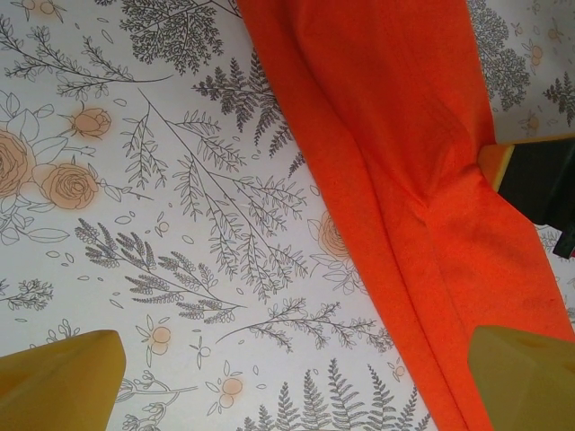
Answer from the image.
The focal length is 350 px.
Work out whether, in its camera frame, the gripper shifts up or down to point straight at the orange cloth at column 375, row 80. up
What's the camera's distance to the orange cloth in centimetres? 23.8
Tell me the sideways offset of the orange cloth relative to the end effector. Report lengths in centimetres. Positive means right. 5.6
